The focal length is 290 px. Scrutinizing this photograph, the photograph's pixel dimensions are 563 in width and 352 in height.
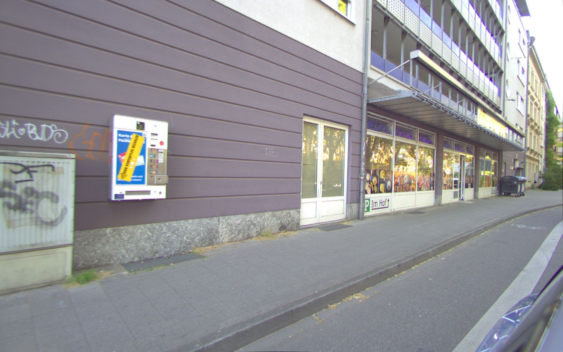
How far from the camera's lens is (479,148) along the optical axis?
16.6 metres

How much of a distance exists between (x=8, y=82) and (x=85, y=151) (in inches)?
37.7

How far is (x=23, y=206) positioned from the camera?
294 cm

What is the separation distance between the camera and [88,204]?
3.64m

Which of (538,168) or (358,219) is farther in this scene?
(538,168)

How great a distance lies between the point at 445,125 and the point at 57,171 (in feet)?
42.0

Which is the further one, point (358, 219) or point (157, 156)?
point (358, 219)

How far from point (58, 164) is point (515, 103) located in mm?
30649

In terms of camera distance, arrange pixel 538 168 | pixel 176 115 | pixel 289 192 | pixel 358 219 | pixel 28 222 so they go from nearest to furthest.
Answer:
pixel 28 222, pixel 176 115, pixel 289 192, pixel 358 219, pixel 538 168

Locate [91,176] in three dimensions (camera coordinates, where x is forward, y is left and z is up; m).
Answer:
(3.65, 2.34, -0.04)

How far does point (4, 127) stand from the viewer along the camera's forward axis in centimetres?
309

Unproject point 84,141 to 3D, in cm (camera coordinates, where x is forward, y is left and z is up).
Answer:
(360, 239, 37)

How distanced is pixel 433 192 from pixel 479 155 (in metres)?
6.97

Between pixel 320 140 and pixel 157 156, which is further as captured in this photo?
pixel 320 140

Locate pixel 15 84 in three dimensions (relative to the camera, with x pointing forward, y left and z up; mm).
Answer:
(3155, 2846, 921)

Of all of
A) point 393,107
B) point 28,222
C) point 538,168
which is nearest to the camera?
point 28,222

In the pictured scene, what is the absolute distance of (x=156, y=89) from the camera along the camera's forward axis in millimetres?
4146

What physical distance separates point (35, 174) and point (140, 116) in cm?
142

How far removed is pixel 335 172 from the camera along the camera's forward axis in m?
7.45

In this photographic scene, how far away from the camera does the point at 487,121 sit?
12531mm

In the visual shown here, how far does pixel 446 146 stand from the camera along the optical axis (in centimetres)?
1310

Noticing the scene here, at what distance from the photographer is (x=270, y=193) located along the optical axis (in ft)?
18.8

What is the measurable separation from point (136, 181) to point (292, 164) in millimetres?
3220
